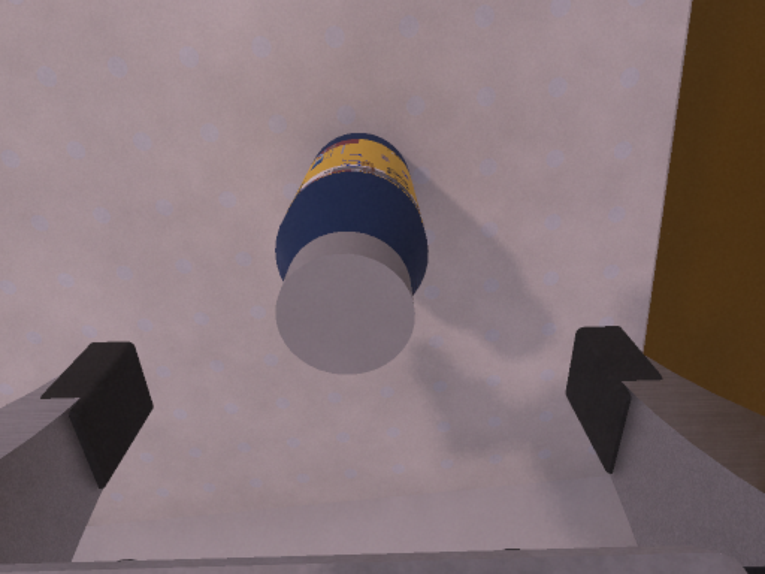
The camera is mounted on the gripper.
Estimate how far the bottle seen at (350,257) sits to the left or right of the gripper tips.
0.1 cm to the left

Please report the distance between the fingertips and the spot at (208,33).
~14.5 cm

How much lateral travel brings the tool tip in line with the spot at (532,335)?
7.9 cm to the right

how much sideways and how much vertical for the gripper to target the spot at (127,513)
14.4 cm to the left, 18.9 cm down

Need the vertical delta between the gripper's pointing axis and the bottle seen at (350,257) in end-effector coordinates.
2.2 cm up

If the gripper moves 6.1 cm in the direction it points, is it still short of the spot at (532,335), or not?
yes

